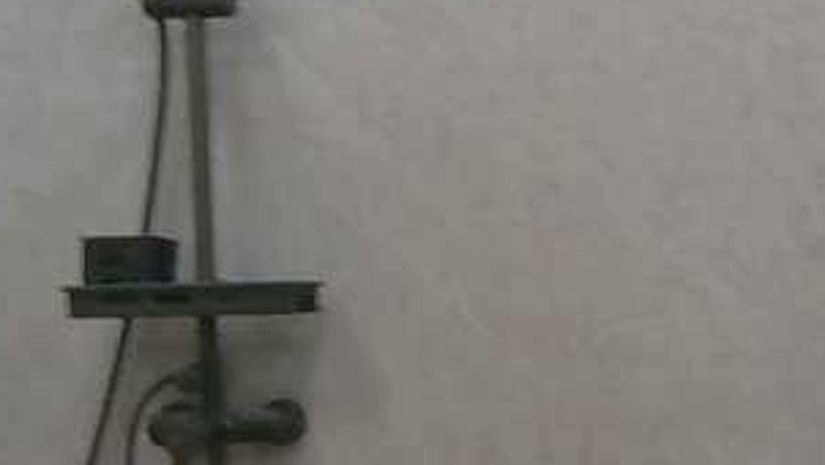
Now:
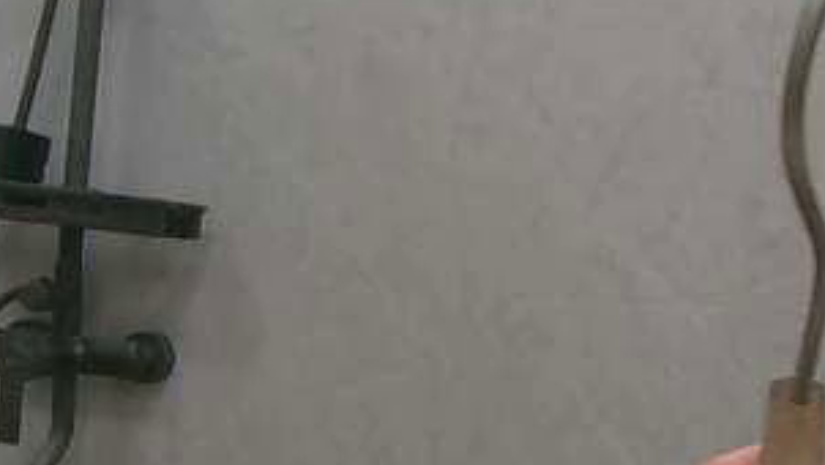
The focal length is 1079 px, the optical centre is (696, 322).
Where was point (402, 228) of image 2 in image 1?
[495, 276]
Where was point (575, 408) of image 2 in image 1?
[668, 413]
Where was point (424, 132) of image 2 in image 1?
[503, 190]
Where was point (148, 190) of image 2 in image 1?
[266, 273]
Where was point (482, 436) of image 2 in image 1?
[589, 448]
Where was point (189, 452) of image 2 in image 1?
out of view
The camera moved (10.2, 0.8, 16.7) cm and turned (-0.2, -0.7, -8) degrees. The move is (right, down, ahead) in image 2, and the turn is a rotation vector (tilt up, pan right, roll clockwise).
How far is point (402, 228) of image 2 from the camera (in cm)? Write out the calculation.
In image 1: (495, 276)
Lens distortion: small
Without the rotation = (495, 276) rotated by (0.2, 0.7, 8) degrees = (517, 246)
Disparity in x = 517 - 402 = 115 px
Pixels from centre = 517 - 696 = -179 px
Depth = (focal length * move right - pixels from centre * move ahead) / disparity = (1079 * 10.2 - (-179) * 16.7) / 115 = (11005.8 - (-2989.3)) / 115 = 13995.1 / 115 = 121.7 cm
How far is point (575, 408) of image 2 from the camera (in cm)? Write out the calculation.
In image 1: (668, 413)
Lens distortion: small
Without the rotation = (668, 413) rotated by (0.2, 0.7, 8) degrees = (669, 405)
Disparity in x = 669 - 575 = 94 px
Pixels from centre = 669 - 696 = -27 px
Depth = (focal length * move right - pixels from centre * move ahead) / disparity = (1079 * 10.2 - (-27) * 16.7) / 94 = (11005.8 - (-450.9)) / 94 = 11456.7 / 94 = 121.9 cm
